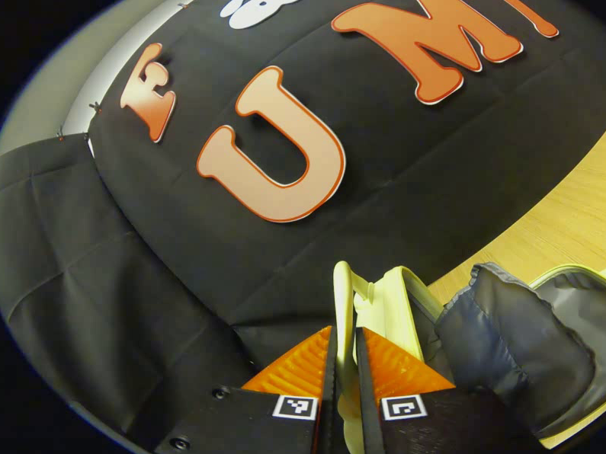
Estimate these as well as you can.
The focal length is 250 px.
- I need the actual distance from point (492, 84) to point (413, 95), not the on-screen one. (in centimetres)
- Close to 9.6 centimetres.
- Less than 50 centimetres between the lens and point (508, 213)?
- yes
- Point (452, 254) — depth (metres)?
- Somewhere near 0.246 metres.
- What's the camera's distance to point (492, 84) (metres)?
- 0.153 metres, roughly.
